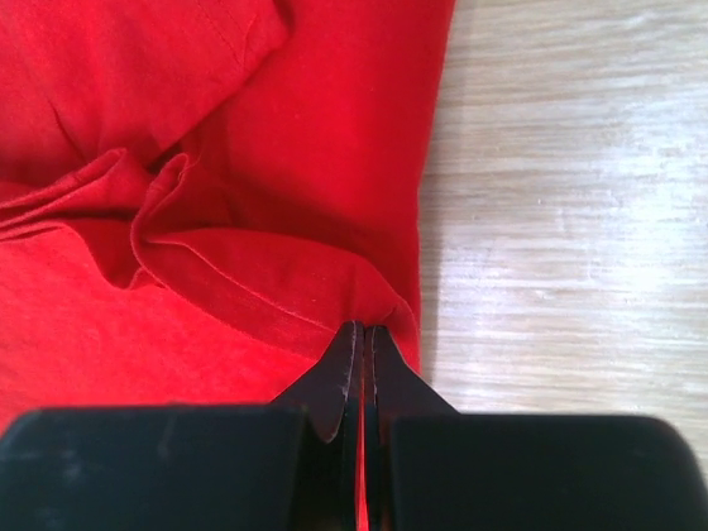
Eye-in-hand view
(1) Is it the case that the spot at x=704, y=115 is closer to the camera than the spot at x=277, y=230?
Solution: Yes
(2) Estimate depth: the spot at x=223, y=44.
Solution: Looks like 16.3 cm.
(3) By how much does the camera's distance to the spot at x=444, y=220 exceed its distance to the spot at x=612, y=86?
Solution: I'd say 3.3 cm.
